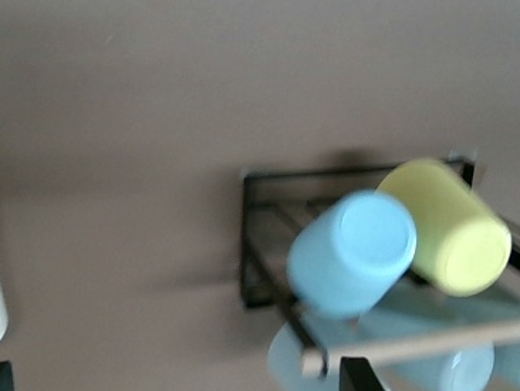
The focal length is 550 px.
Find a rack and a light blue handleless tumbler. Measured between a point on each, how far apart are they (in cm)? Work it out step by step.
Rack: at (282, 201), depth ≈ 49.9 cm
Light blue handleless tumbler: at (347, 258), depth ≈ 34.4 cm
Difference in the image plane ≈ 3.3 cm
Depth difference = 49.9 - 34.4 = 15.5 cm
Total distance = √(difference in the image plane² + depth difference²) = √(3.3² + 15.5²) = 15.8 cm
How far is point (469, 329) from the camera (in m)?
0.363
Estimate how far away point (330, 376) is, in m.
0.375
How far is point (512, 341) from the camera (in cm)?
40.5
